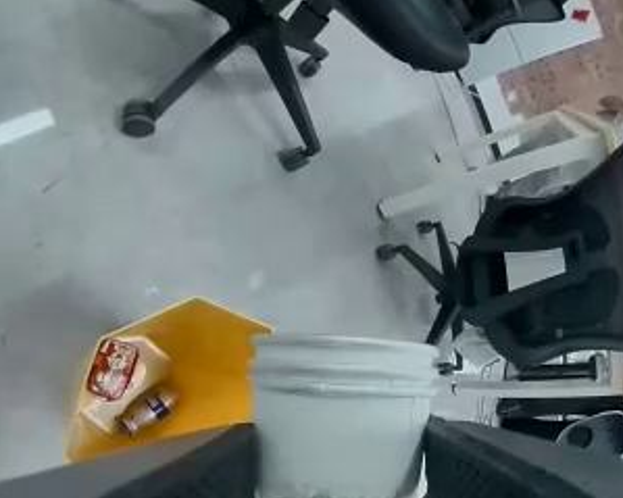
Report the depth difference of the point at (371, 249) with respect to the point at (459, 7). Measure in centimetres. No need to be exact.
-43 centimeters

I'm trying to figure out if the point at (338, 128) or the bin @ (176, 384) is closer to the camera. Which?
the bin @ (176, 384)

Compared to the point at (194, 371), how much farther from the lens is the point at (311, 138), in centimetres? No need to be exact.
30 centimeters

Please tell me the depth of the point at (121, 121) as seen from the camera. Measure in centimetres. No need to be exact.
55 centimeters

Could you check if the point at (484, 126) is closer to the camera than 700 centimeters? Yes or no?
yes

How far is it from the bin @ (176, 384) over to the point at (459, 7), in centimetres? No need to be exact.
221 centimeters

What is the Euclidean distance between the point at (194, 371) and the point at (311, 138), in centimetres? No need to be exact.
60 centimeters

